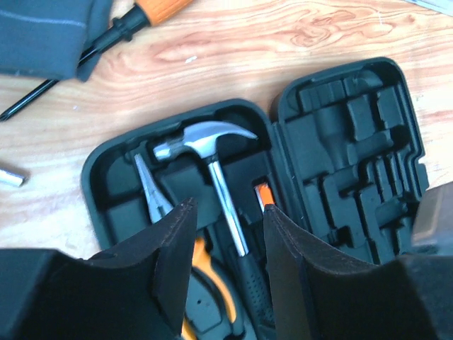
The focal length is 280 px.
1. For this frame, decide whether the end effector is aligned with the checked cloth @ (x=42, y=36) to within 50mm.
No
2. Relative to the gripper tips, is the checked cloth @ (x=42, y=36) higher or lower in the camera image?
Higher
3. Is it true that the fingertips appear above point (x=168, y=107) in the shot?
No
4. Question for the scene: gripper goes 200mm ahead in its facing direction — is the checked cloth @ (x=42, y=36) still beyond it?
No
